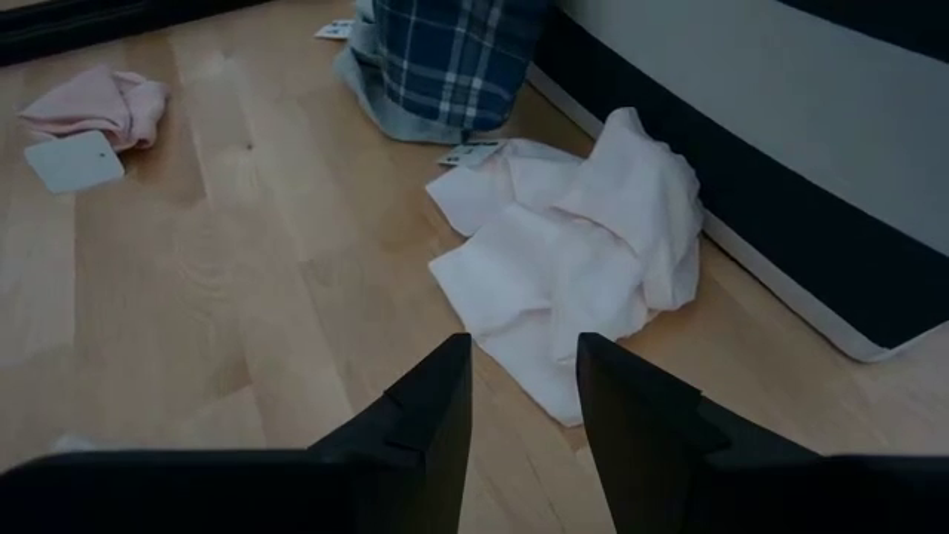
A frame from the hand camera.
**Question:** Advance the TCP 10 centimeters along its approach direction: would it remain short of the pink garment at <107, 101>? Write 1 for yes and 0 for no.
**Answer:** 1

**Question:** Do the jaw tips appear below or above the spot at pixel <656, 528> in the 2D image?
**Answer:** Above.

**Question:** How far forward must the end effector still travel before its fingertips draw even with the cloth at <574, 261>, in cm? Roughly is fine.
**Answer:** About 13 centimeters.

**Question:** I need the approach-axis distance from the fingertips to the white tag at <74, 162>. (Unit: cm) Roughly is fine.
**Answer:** About 25 centimeters.

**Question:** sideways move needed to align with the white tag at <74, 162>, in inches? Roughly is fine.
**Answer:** Left: 12 inches.

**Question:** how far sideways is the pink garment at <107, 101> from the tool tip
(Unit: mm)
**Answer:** Left: 298 millimeters.

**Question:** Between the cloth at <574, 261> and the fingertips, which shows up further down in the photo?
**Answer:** The fingertips.

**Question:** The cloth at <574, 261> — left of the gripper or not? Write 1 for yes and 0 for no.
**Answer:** 0

